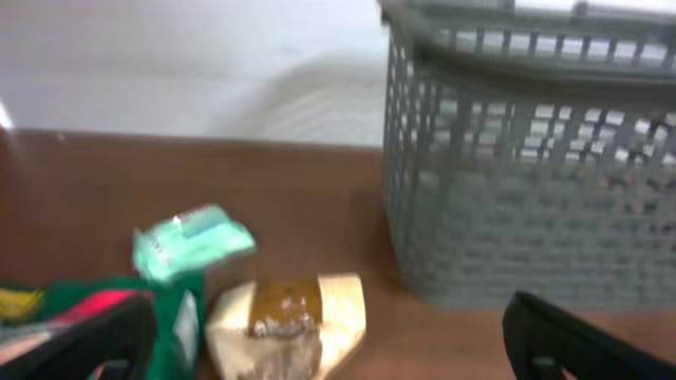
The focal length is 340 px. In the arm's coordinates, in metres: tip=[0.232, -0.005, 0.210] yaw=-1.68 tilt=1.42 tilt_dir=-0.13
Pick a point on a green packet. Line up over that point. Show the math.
Green packet: at (201, 238)
Going straight down, the gripper lands: below the image
Error right in the image ≈ -0.139 m
Error up in the image ≈ 0.228 m
Image right, in the arm's axes = (cos(yaw), sin(yaw)) = (cos(-1.68), sin(-1.68)) = (-0.109, -0.994)
Image up, in the arm's axes = (-sin(yaw), cos(yaw)) = (0.994, -0.109)
Move = error right × image right + error up × image up = -0.139 × (-0.109, -0.994) + 0.228 × (0.994, -0.109) = (0.242, 0.113) m
Goal = tip + move = (0.232, -0.005) + (0.242, 0.113) = (0.474, 0.108) m
Length of the move = √(0.242² + 0.113²) = 0.267 m
Lined up before moving (within 0.02 m)? 0.267 ≥ 0.02, so no
